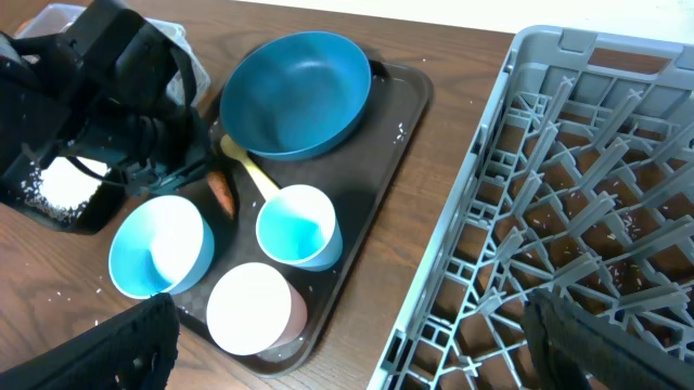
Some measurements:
depth margin the spot at (225, 146) over the spot at (604, 238): 15.3 centimetres
depth margin the spot at (191, 297) over the spot at (668, 273): 9.9 centimetres
depth at the spot at (496, 190): 37.7 centimetres
camera range to the spot at (640, 66): 32.9 centimetres
